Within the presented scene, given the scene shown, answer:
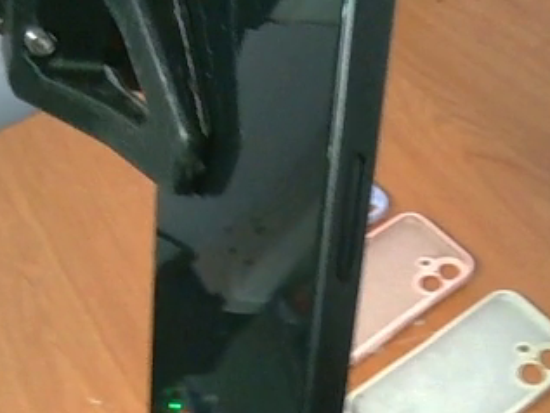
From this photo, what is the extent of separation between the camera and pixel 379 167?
23.01 inches

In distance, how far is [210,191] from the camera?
0.426ft

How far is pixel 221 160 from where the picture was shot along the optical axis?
0.412 ft

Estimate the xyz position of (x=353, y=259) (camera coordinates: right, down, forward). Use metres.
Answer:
(0.011, 0.008, 0.097)

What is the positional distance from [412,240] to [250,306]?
0.42 m

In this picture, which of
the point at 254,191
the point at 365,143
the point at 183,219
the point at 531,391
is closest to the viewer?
the point at 365,143

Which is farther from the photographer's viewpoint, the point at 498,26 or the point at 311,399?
the point at 498,26

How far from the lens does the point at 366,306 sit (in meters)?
0.49

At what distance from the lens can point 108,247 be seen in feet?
1.89

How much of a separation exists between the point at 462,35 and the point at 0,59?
1.566 feet

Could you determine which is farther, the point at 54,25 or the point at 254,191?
the point at 54,25

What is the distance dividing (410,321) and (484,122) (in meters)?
0.22

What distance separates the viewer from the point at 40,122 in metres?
0.71

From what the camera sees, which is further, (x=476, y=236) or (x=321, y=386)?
(x=476, y=236)

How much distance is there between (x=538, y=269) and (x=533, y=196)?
71 millimetres

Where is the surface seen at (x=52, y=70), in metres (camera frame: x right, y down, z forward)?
(-0.052, -0.032, 0.167)

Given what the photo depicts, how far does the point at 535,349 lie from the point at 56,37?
1.258ft

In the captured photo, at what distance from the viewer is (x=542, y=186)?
541 mm

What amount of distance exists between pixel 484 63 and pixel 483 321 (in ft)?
0.95

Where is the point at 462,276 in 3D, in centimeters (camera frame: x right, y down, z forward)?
(13.7, 5.2, 48.8)

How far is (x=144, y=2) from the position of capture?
0.13 meters

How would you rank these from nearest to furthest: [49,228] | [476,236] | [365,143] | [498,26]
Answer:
[365,143]
[476,236]
[49,228]
[498,26]

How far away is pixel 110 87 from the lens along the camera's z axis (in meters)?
0.16
